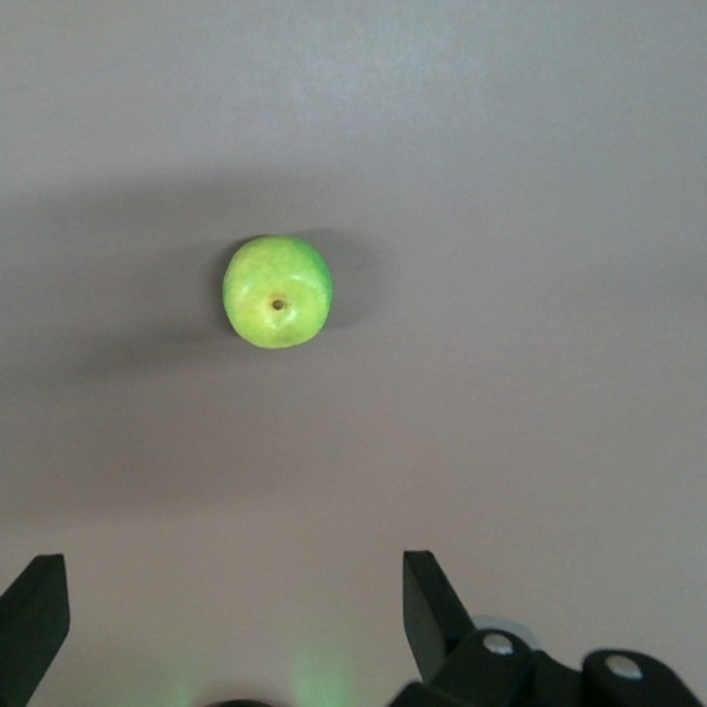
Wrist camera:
The lateral correction needed for the apple is to the right.
In the pointing direction, the distance still to close between the jaws and the apple is 9.2 in.
